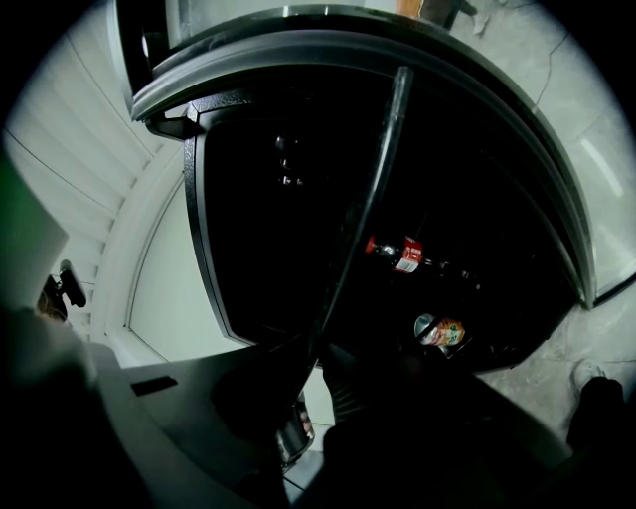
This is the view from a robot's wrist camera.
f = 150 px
How far does the camera sit from the point at (204, 262) (centimetres)? No need to be exact. Don't use digits.
Seventeen centimetres.
Which is farther from the spot the photo was taken from, the point at (195, 225) or the point at (206, 135)?
The point at (195, 225).
What distance is the point at (201, 167) from the camera at (centimetres)? No need to be exact. Don't use digits.
Eleven centimetres.
what is distance of the point at (188, 198) to the camera
I need it in centimetres. No need to be exact. Don't use digits.
Twelve centimetres.
